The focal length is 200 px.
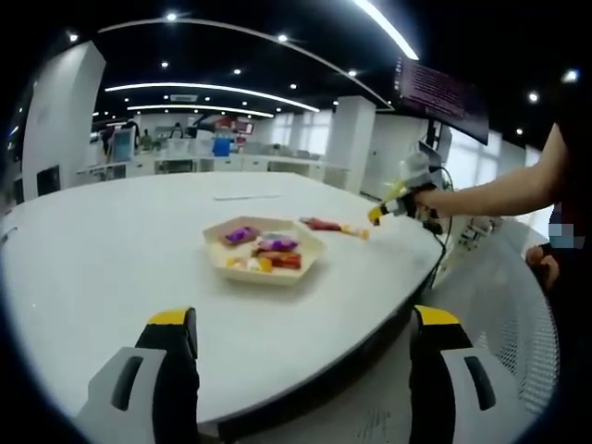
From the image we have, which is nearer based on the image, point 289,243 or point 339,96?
point 289,243

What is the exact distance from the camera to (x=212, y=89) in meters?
4.183

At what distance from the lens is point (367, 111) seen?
3.737 metres

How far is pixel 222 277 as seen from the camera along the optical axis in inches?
10.37

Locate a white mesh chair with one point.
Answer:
(518, 305)

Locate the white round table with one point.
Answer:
[110,250]

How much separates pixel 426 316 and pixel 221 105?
676.9cm

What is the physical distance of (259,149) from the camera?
13.755 feet

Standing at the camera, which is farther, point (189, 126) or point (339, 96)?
point (189, 126)

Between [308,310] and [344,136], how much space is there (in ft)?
14.360

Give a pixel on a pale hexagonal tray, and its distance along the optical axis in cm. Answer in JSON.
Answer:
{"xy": [310, 252], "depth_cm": 36.3}

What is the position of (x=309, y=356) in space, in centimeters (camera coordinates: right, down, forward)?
(0.7, 13.6, 17.0)

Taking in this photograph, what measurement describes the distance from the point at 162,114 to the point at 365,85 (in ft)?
20.165

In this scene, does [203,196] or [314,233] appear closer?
[314,233]

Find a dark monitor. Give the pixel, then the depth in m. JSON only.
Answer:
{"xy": [442, 92], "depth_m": 0.603}

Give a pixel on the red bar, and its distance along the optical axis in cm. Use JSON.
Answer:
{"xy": [322, 224], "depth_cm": 50.8}

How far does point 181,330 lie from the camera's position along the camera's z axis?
69 millimetres

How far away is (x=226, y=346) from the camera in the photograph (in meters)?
0.162

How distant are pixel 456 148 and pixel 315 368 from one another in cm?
474.3

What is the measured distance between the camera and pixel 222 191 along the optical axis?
707 millimetres

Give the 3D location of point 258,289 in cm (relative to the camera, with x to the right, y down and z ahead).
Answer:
(-6.1, 9.0, 25.7)

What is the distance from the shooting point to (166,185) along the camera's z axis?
69.2cm
